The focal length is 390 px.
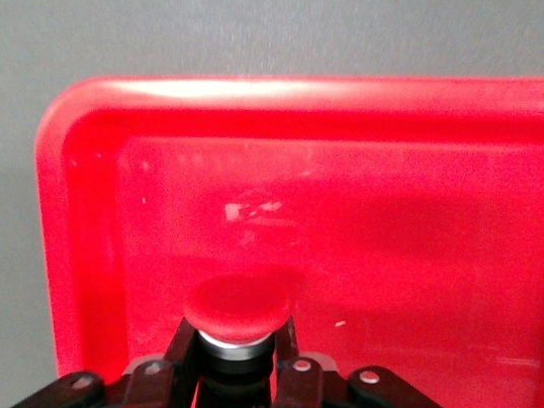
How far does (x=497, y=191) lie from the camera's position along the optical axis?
0.173 metres

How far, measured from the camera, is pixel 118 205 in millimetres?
198

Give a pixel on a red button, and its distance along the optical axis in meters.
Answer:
(236, 314), 0.126 meters

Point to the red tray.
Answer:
(88, 214)

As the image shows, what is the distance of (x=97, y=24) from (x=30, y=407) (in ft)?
0.534

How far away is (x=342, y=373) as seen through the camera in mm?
201

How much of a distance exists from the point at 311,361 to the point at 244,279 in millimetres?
39

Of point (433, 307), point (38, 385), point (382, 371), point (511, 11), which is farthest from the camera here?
point (38, 385)

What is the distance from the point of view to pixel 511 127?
15.9cm

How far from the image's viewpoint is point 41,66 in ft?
0.625

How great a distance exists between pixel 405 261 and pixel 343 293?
3.4cm

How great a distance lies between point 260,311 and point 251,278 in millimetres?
20

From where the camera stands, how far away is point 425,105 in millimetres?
152

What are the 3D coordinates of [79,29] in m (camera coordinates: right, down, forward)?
(-0.092, -0.083, 0.185)

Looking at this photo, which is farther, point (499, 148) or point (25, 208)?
point (25, 208)

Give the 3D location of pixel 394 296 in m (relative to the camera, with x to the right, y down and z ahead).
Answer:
(0.059, 0.045, 0.189)

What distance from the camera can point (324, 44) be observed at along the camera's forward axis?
17.2 cm

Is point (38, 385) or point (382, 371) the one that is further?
point (38, 385)

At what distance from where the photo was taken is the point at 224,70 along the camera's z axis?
18.0 centimetres
